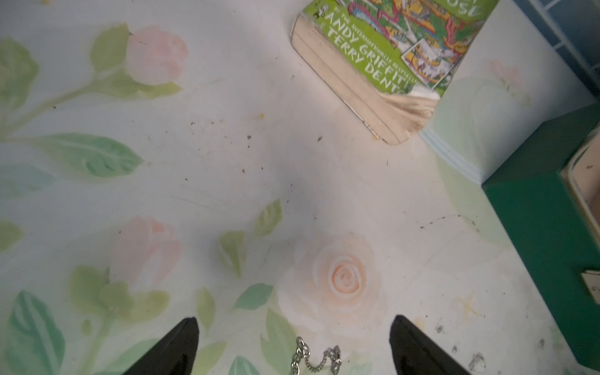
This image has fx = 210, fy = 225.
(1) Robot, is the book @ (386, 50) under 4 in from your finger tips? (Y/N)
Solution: N
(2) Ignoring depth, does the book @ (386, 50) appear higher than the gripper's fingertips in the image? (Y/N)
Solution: Y
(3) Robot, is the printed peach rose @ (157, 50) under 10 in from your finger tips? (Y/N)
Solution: Y
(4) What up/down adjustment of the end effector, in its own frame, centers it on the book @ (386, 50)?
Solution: up 4.5 in
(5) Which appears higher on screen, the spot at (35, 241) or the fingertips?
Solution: the spot at (35, 241)
